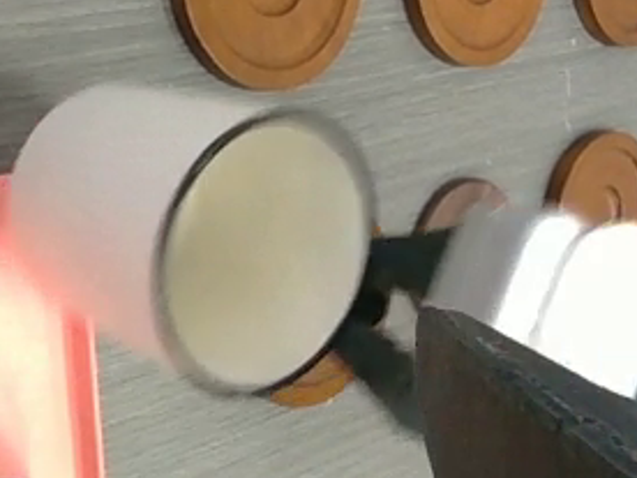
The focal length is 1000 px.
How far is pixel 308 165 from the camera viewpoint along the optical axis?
318 mm

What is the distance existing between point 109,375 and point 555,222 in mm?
263

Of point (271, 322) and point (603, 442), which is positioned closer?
point (603, 442)

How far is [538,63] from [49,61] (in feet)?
1.09

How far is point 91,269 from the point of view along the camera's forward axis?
30.7 cm

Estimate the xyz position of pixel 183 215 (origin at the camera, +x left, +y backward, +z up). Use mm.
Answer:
(40, -292, 7)

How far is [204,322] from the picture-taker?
0.998 ft

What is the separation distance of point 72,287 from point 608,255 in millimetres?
168

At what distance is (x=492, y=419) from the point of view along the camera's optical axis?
0.394 feet

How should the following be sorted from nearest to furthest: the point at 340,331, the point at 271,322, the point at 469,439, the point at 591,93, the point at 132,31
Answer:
the point at 469,439
the point at 271,322
the point at 340,331
the point at 132,31
the point at 591,93

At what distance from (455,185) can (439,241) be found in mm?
270

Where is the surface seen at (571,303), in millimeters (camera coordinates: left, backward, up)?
(-54, -231, -14)

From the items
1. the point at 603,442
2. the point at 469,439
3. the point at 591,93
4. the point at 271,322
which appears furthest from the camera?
the point at 591,93

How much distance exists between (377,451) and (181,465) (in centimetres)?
13.8

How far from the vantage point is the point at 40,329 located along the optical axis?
1.348 ft

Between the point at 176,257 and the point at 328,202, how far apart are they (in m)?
0.06

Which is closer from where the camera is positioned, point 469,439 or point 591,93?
point 469,439

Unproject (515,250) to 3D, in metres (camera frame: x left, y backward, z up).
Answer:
(-0.042, -0.233, -0.002)

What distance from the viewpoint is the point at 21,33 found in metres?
0.39

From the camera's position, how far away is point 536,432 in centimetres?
10.8

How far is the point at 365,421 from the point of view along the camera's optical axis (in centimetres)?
56.6

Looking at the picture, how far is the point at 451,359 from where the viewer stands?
13.5 cm

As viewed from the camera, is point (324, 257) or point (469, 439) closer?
point (469, 439)
